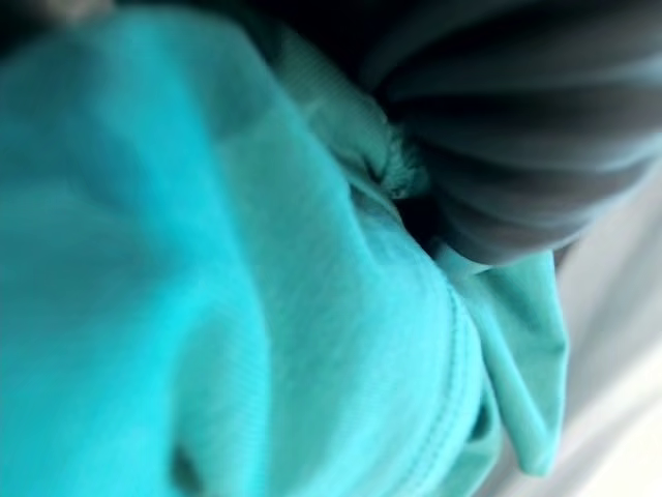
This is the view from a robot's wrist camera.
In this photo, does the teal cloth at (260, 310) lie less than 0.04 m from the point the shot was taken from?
No

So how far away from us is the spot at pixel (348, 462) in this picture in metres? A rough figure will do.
0.06 m.

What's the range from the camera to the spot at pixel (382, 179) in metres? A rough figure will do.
0.08 m, roughly.

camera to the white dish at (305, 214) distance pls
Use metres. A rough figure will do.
I can't answer that: there isn't a white dish in the photo.

